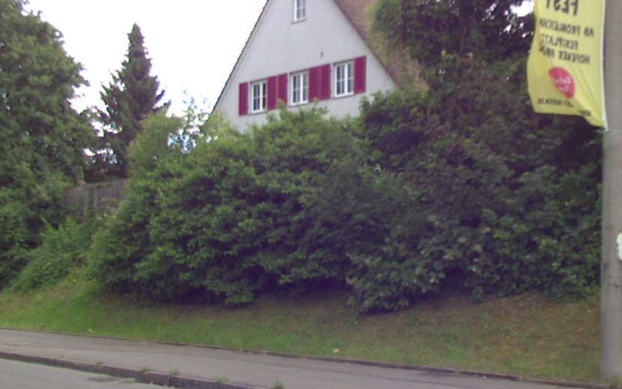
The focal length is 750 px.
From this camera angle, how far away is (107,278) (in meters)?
20.1

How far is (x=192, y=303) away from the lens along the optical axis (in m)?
17.7

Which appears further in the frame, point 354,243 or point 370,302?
point 354,243

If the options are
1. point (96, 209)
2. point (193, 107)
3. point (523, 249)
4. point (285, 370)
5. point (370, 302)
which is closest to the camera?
point (285, 370)

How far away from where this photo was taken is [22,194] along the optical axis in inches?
1016

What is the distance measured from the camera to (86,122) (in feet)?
97.9

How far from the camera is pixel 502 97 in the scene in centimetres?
1308

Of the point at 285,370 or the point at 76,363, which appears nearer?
the point at 285,370

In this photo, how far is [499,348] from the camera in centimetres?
1109

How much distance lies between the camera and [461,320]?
40.5ft

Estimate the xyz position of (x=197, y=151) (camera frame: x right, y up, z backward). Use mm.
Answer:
(-2784, 1012, -18553)

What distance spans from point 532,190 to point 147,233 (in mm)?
9612

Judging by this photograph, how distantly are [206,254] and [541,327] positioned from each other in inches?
283

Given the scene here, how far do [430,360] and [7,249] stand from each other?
19111 millimetres

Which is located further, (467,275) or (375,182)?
(375,182)

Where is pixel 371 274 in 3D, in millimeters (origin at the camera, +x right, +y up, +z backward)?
(1135, -1470, -14011)

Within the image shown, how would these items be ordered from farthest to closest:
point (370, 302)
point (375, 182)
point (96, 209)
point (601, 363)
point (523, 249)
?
point (96, 209)
point (375, 182)
point (370, 302)
point (523, 249)
point (601, 363)

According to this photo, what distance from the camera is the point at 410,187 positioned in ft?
41.6

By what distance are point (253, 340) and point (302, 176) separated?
3581mm

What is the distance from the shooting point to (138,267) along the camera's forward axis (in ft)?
58.9

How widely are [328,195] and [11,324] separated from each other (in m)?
10.7

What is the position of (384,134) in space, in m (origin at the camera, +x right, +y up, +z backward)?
(1.54, 1.20, -15.62)

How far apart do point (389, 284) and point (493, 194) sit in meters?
2.40
